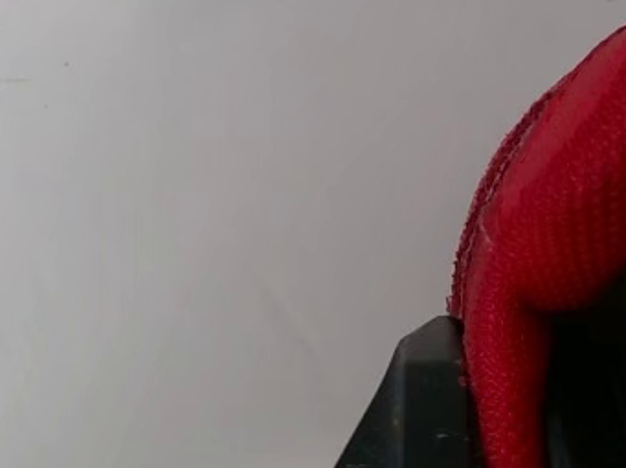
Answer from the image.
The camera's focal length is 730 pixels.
Relative to the camera, is the point at (6, 46) farther off than the point at (492, 268)?
Yes
Relative to the camera, is the point at (19, 35) farther off than the point at (623, 129)?
Yes
What's the spatial distance between the point at (59, 83) and the point at (492, 268)? A rough figure will do.
0.09 m
So how far away from us is the point at (241, 285) in this picture? A rough figure will do.
0.12 m
how far away is the point at (46, 279) from the camera in this shot
A rough figure will do.
0.12 m
Tell me the distance from the camera to the point at (59, 83). A rough figure will do.
0.13 m
